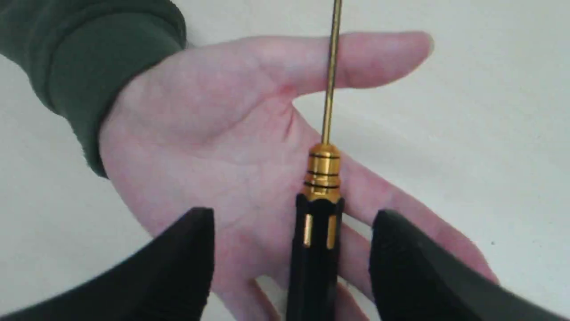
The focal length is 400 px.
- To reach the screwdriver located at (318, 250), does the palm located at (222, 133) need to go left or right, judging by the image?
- right
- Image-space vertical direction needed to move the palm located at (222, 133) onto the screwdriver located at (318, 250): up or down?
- down
